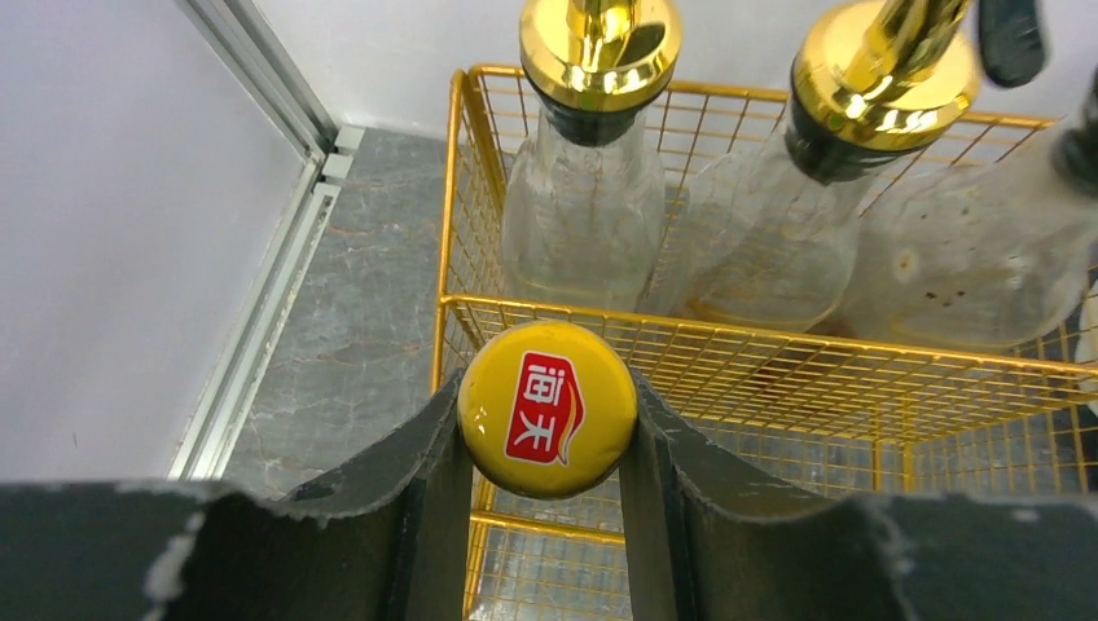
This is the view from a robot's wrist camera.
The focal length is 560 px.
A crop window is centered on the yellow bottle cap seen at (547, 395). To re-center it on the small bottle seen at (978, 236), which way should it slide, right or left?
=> right
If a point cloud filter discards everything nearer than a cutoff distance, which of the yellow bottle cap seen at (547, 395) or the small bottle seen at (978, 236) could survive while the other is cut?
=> the small bottle
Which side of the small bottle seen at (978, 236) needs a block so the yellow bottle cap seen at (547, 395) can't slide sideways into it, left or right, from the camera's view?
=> left
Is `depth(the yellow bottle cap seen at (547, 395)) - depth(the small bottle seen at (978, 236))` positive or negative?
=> negative
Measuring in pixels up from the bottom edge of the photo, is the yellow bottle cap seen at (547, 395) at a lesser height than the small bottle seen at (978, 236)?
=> yes
